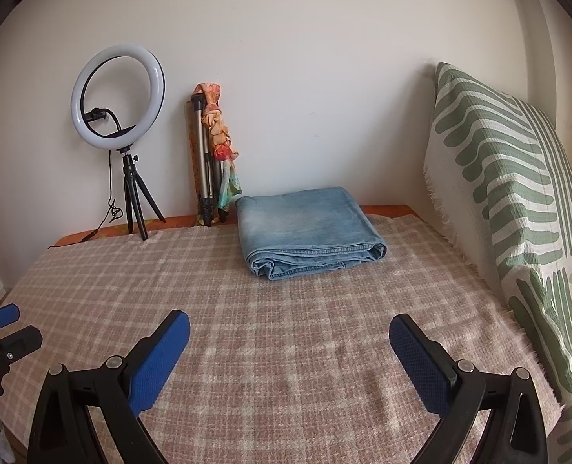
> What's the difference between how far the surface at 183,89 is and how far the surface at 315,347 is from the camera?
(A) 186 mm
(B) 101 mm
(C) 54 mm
A
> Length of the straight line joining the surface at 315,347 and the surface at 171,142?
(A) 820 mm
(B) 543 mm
B
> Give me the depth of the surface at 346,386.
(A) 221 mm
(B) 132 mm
A
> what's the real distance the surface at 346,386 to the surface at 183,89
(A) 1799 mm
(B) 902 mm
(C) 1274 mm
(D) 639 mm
D
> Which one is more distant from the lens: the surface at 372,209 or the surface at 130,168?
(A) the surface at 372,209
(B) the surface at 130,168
A
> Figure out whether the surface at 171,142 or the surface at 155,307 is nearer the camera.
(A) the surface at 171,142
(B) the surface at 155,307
B
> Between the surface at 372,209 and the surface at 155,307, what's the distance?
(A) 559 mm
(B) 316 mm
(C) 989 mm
A
